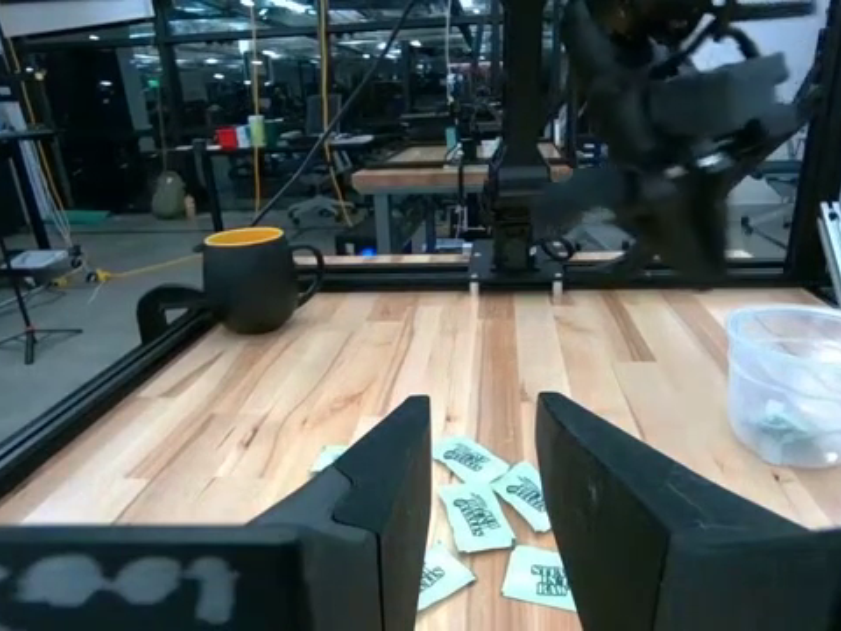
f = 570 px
* **forward TCP travel left to the pale packet at (461,454):** 26 centimetres
